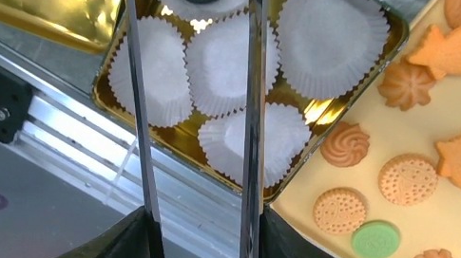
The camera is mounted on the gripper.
**Question:** After a vertical flip (top swapped with bottom), which half of the image would the golden round cookie at [338, 211] be in, right or left?
**Answer:** right

**Question:** If this photo were rotated 90 degrees counterclockwise, would the orange cookie at [408, 178] end up above or below the golden round cookie at [338, 211]?
**Answer:** above

**Question:** For the orange cookie at [408, 178] to come late in a sideways sweep across the picture, which side should the sweep start on, right or left?
**Answer:** left

